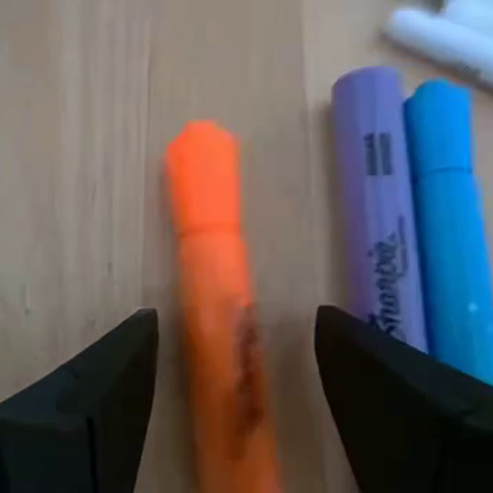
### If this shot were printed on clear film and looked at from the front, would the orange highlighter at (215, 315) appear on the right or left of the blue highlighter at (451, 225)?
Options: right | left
left

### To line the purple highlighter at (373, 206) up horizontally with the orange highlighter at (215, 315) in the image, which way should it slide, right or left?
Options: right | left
left

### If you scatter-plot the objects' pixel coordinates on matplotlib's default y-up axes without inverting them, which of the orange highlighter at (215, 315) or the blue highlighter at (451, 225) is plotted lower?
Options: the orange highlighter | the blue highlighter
the blue highlighter

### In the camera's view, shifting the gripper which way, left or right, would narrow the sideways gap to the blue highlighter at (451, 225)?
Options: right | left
right

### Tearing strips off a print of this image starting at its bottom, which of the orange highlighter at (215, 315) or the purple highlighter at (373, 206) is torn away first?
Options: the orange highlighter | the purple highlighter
the orange highlighter

